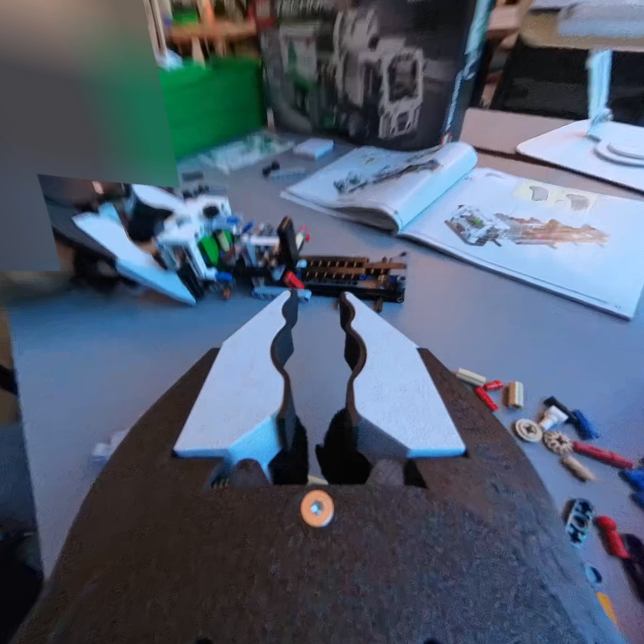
Q1. From this vantage point, how far off is the counter near column 488, row 331 in mm? Return JSON.
A1. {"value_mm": 202}

Q2. Estimate how far the open instruction booklet near column 453, row 216 lies from the counter near column 488, row 331 in the physical scene. In mm, please. Return JSON.
A2. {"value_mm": 150}

Q3. what depth is the open instruction booklet near column 453, row 216 at
In mm, please. Return JSON.
A3. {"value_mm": 290}

Q4. Given the dark set box near column 369, row 69 and the spot at pixel column 186, row 310, return the one closer to the camera. Return JSON.
A4. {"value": "spot at pixel column 186, row 310"}

